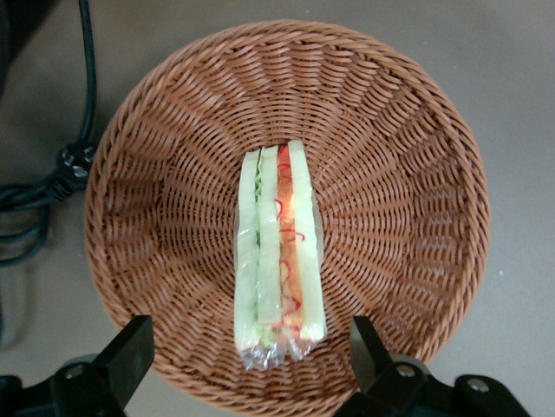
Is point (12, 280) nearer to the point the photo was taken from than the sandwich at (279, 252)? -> No
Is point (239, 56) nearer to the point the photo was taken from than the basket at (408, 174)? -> Yes
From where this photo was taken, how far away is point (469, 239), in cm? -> 24.0cm
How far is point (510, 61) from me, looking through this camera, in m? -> 0.285m
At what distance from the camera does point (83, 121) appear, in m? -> 0.280m
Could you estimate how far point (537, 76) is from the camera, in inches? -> 11.3in
